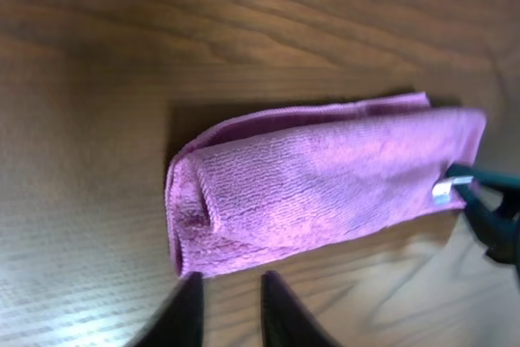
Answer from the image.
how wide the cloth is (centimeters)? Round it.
10
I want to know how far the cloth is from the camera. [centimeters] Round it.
18
